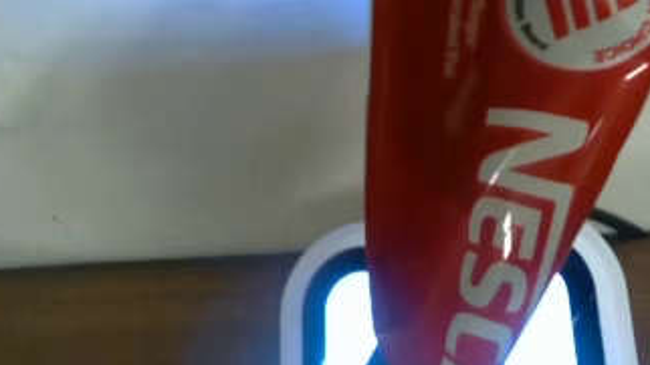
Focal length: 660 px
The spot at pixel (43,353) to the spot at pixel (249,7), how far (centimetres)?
about 20.3 centimetres
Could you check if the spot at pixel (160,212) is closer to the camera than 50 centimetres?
yes
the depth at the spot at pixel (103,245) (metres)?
about 0.328 metres
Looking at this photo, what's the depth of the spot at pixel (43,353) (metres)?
about 0.311 metres
